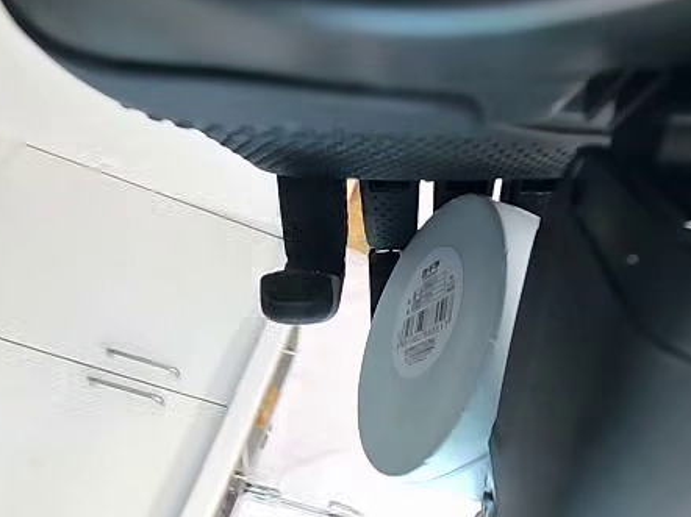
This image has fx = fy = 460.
1. Find the distance between the surface at column 205, row 402 and the camera.
36.5 inches
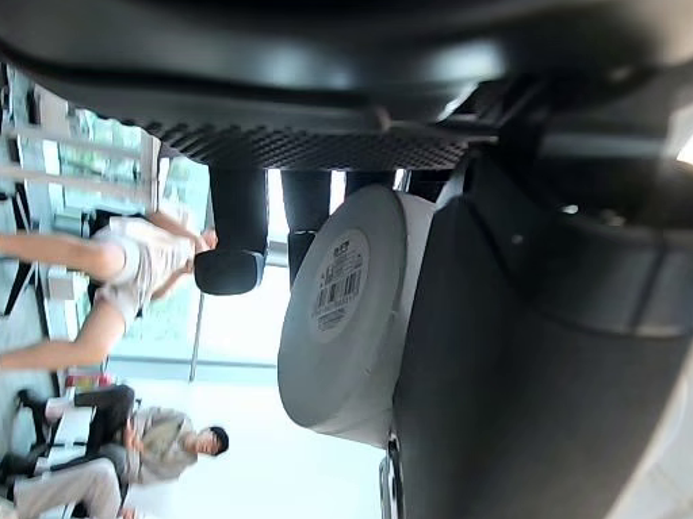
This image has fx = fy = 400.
2. Find the distance between the surface at column 96, row 102 and the camera.
2.1 inches
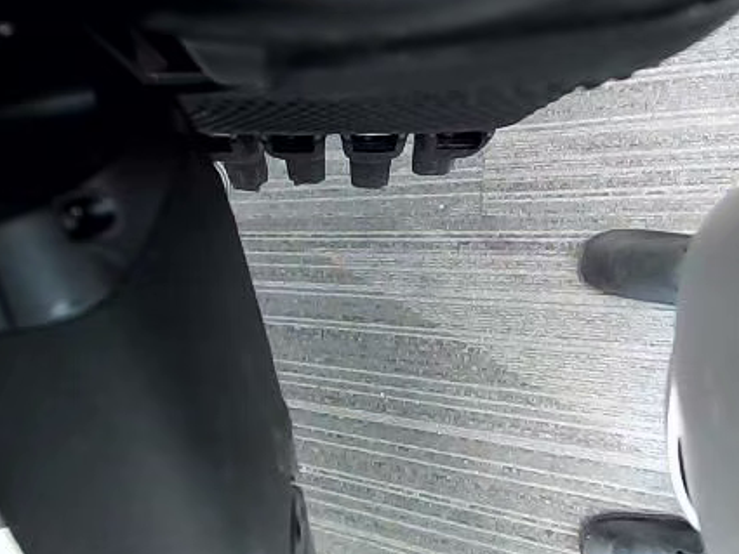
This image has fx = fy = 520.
3. Find the distance between the surface at column 642, row 52 and the camera.
2.5 inches
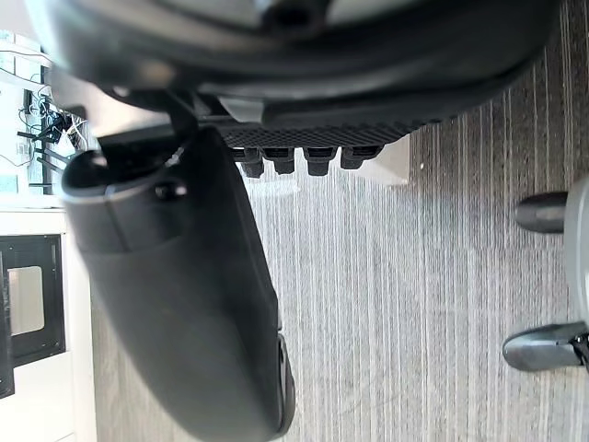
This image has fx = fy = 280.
4. Find the distance between the surface at column 372, row 311 and the camera.
26.2 inches
